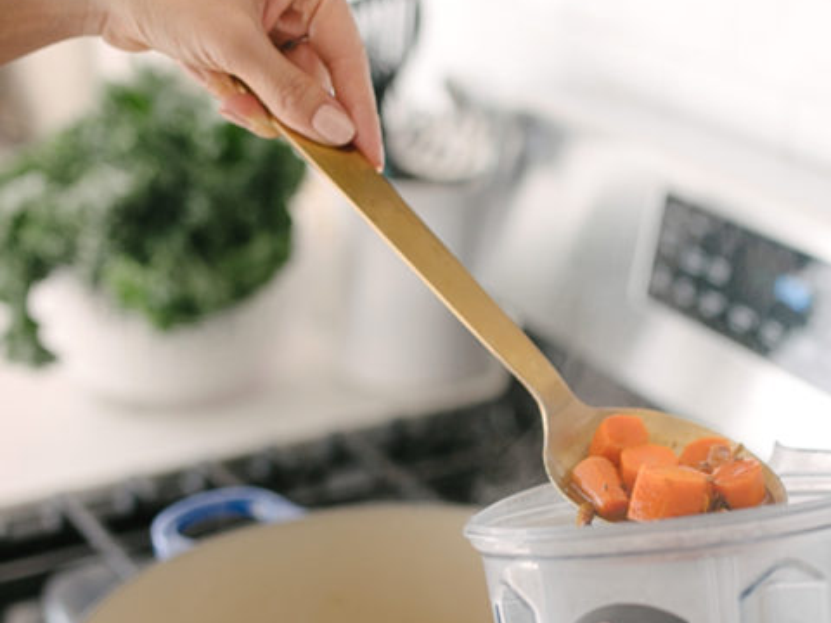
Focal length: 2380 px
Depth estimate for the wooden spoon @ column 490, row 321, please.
I'd estimate 960 millimetres.
